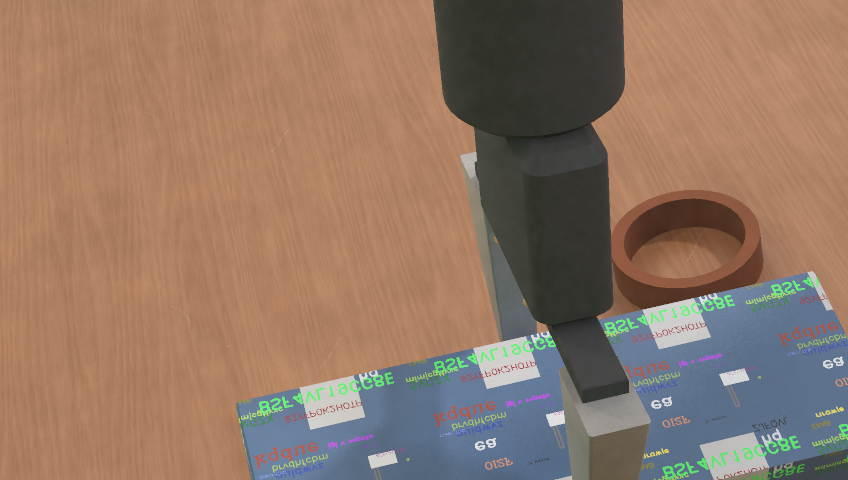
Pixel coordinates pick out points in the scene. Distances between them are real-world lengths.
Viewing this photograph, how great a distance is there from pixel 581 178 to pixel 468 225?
72.2 cm

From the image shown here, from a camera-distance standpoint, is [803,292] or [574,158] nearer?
[574,158]

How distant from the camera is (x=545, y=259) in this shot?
52.8 cm

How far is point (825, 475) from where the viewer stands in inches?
23.71

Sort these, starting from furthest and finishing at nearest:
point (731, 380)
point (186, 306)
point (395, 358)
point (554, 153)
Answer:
point (186, 306) → point (395, 358) → point (731, 380) → point (554, 153)

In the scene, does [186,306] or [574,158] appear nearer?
[574,158]

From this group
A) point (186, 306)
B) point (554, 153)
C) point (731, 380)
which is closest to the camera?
point (554, 153)

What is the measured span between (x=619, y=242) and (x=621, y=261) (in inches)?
0.72

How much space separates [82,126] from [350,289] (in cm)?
33.0

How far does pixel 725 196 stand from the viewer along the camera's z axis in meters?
1.166

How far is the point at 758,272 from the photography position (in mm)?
1134

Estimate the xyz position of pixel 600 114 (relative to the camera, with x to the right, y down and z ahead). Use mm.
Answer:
(50, -36, 518)

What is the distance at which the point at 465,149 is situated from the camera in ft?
4.268

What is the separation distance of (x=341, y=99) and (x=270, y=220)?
0.141m

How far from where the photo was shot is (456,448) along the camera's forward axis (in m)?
0.598

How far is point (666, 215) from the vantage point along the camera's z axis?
1.180 meters

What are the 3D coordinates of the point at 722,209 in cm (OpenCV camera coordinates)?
(19.0, -1.9, 116.4)

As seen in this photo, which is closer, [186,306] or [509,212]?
[509,212]

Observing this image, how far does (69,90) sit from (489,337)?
0.494 m

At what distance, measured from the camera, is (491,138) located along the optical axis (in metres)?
0.550

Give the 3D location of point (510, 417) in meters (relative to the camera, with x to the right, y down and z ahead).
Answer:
(0.029, 0.059, 0.605)

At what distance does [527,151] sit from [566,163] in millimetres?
12

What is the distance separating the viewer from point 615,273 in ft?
3.771
